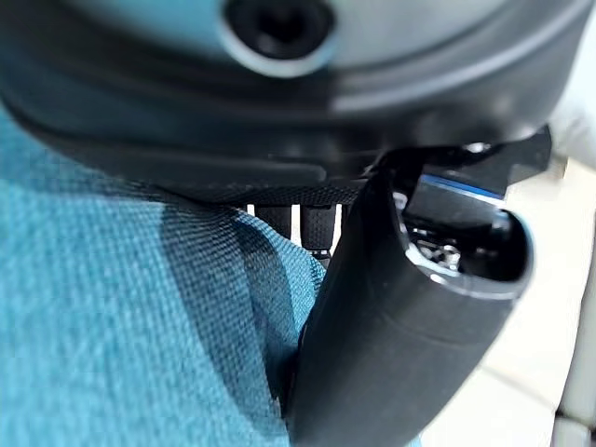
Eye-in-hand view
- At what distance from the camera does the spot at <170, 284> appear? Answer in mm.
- about 63 mm
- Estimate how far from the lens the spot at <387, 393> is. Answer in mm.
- about 66 mm
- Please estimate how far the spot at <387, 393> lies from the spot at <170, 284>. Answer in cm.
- about 5.5 cm
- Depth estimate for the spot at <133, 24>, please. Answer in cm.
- about 4.1 cm
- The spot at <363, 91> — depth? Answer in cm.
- about 4.9 cm
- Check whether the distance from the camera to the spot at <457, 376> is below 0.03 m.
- no
